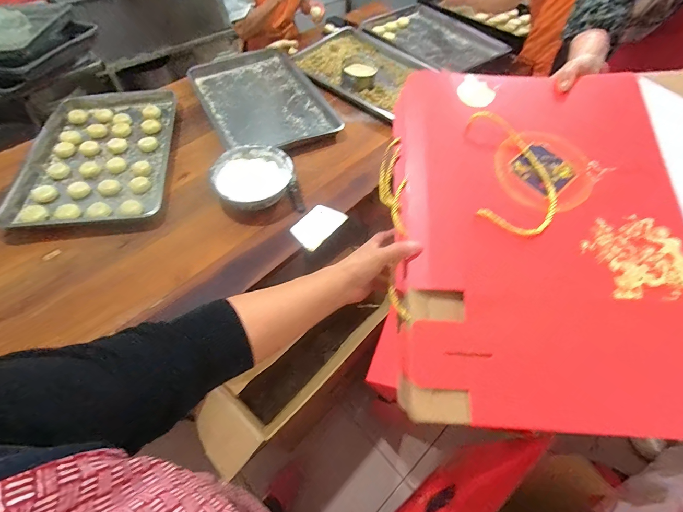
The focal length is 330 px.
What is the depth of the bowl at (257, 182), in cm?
93.8
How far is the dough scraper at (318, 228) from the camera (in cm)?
89.7
